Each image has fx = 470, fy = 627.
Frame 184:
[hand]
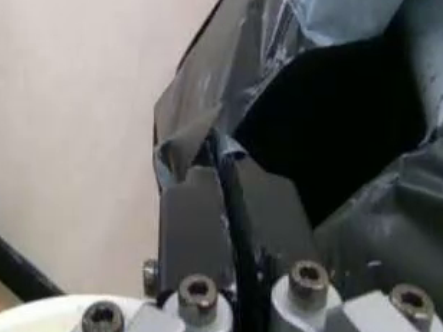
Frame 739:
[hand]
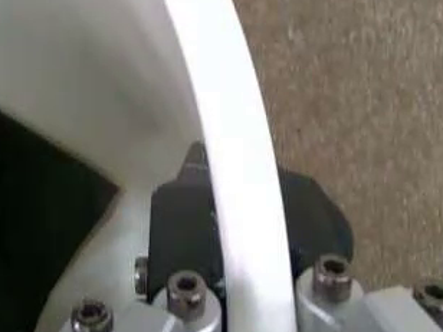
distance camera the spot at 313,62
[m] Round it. 0.40
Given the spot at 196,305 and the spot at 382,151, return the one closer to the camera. spot at 196,305
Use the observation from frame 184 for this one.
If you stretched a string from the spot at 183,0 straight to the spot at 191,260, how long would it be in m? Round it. 0.45
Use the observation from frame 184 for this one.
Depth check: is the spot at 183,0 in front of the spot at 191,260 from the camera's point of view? no
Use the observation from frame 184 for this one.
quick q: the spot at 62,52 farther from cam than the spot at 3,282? no
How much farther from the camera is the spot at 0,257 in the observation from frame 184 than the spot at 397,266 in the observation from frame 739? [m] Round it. 0.37
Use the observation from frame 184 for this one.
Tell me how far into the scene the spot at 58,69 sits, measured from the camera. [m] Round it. 0.61
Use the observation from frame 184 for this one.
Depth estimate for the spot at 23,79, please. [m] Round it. 0.64
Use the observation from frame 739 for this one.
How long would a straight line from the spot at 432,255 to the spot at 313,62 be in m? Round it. 0.14
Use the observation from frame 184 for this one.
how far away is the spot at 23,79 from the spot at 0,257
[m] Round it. 0.22
